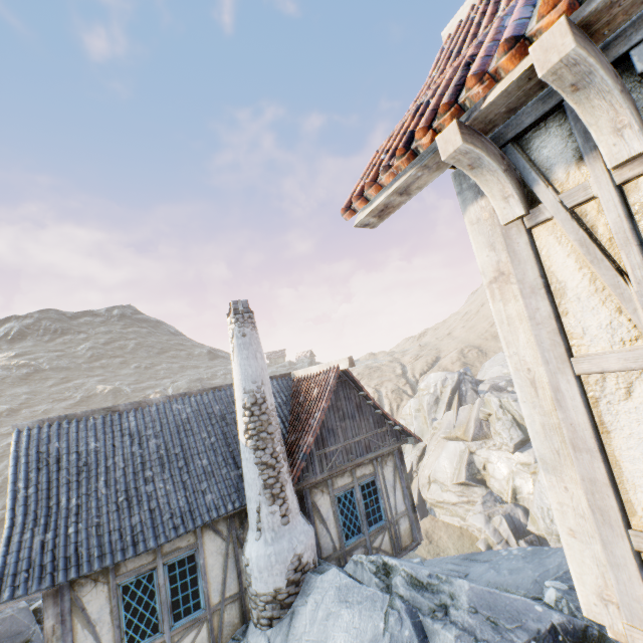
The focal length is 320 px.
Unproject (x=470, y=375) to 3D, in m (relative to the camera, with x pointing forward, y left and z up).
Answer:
(35.94, -16.68, -6.01)

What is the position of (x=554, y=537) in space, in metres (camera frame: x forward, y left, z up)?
(21.20, -15.34, -14.21)

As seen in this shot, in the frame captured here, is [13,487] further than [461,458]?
No

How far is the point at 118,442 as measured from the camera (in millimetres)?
8312

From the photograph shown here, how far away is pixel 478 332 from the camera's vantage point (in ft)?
203

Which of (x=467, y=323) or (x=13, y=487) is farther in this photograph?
(x=467, y=323)

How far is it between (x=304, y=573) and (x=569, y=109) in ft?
29.1

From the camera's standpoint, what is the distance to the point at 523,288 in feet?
6.52

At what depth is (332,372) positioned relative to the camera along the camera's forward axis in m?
9.70

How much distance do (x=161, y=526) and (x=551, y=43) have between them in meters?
9.15

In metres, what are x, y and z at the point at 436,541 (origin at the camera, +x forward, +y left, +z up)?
(25.39, -9.09, -17.34)

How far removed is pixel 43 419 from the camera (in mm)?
8148

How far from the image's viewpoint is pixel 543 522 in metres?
21.8

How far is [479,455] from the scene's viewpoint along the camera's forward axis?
2906cm

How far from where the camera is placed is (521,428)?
2786 centimetres

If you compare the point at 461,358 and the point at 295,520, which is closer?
the point at 295,520

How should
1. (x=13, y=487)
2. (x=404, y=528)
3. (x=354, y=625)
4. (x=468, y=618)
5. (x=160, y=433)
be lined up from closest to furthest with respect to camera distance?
(x=468, y=618) → (x=354, y=625) → (x=13, y=487) → (x=160, y=433) → (x=404, y=528)

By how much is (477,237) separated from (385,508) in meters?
9.74

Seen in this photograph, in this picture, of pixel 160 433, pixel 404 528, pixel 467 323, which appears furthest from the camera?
pixel 467 323

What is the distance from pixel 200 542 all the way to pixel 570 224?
9142mm

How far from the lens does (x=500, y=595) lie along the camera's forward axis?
5719 millimetres

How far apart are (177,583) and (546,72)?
32.5ft

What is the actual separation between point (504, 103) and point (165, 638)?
1028 centimetres
